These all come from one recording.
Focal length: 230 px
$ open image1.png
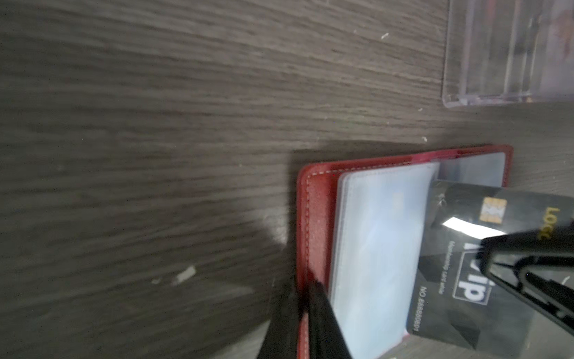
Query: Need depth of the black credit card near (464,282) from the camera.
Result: 0.113 m
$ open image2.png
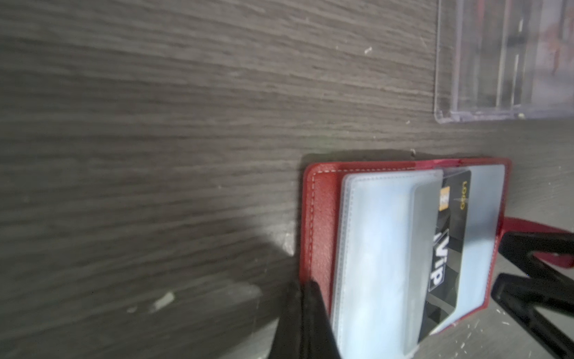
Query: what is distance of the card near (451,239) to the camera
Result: 0.127 m
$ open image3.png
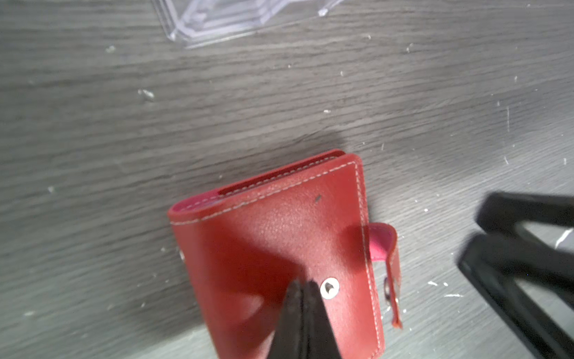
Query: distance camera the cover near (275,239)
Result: 0.082 m
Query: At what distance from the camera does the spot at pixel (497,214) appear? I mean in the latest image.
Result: 0.092 m
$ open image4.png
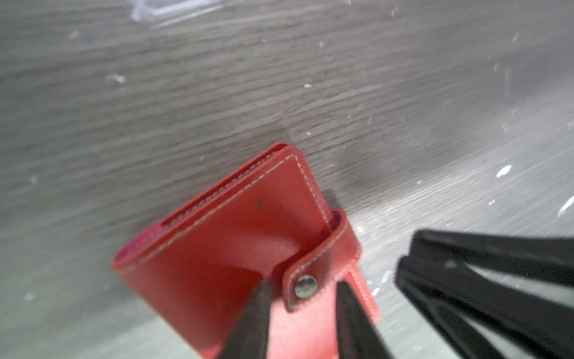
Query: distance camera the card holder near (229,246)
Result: 0.090 m
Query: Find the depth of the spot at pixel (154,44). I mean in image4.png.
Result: 0.080 m
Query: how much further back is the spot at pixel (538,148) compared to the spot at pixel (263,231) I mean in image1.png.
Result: 0.087 m
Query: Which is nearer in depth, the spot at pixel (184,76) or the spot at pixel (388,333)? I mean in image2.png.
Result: The spot at pixel (184,76)
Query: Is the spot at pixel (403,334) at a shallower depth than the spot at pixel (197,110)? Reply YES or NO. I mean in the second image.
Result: NO
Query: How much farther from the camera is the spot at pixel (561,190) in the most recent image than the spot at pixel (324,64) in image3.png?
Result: 0.089 m
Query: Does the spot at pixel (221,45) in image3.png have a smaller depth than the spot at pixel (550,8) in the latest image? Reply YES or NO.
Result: YES
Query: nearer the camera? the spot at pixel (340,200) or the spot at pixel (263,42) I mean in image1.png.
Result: The spot at pixel (263,42)
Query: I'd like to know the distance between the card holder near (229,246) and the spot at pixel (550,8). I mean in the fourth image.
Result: 0.232 m
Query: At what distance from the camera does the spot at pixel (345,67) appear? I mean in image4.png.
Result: 0.103 m
